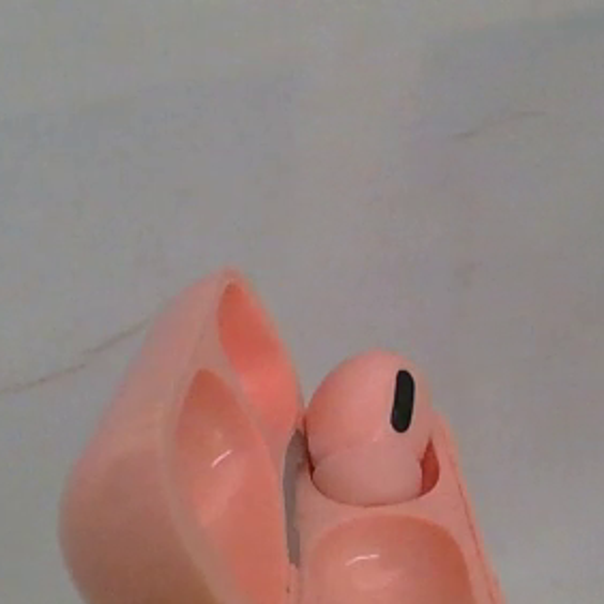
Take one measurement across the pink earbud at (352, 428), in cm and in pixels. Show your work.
Real size ~ 1.5 cm
Endpoints: (305, 428), (431, 428)
Apparent size = 431 - 305 = 126 px
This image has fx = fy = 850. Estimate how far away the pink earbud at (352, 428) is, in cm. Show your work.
Depth = focal length * real size / apparent size = 850 * 1.5 / 126 = 10.1 cm
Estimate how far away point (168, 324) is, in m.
0.088
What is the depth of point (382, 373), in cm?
9.9
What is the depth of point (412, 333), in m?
0.308
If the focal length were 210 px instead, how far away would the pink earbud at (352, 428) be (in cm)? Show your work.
Depth = focal length * real size / apparent size = 210 * 1.5 / 126 = 2.5 cm
